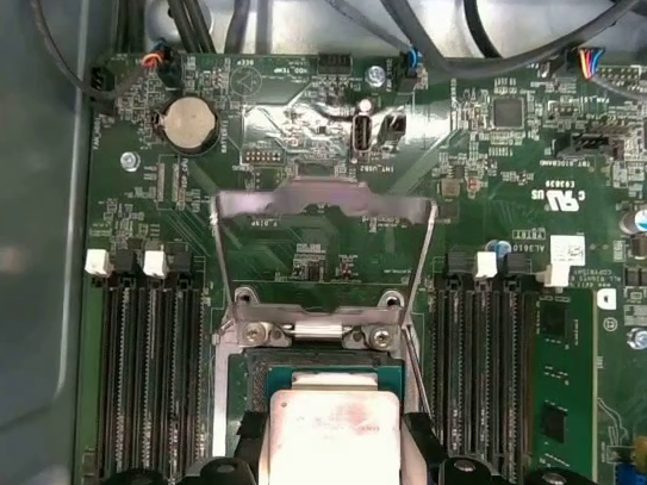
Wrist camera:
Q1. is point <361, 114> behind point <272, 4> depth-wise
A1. No.

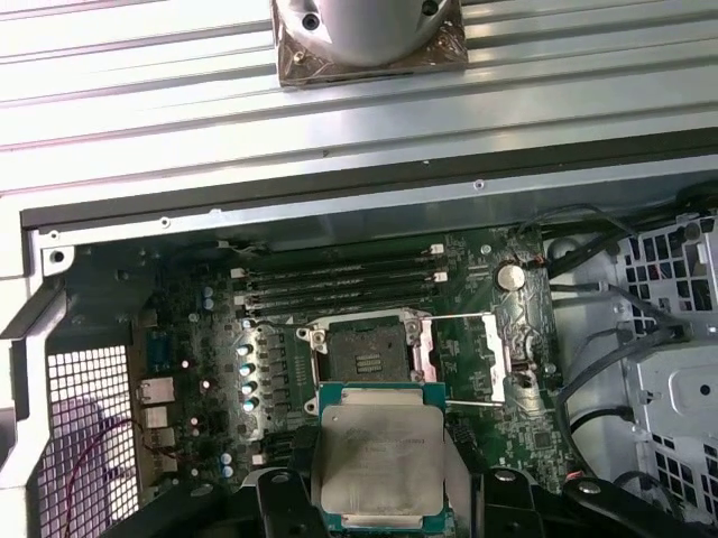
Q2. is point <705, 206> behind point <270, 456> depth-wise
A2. No.

